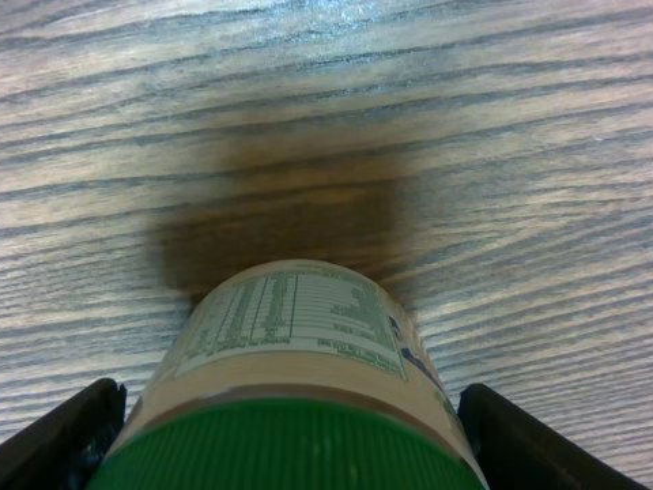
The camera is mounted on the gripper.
### How far away does the spot at (562, 170) sit from the point where this was shot?
Approximately 11.3 cm

### What's the distance from my viewpoint to the spot at (351, 170)?
Approximately 11.1 cm

### Can you tell how far the spot at (621, 63) is from the camera?
Approximately 10.6 cm

### How far is the spot at (144, 259) from where the picture was taken?
Approximately 11.6 cm

### Under 20 cm from the camera, the spot at (309, 25)? Return a boolean.
True

### Report the depth value at the spot at (623, 38).
Approximately 10.5 cm

### What's the camera's distance to the spot at (211, 87)?
Approximately 10.4 cm

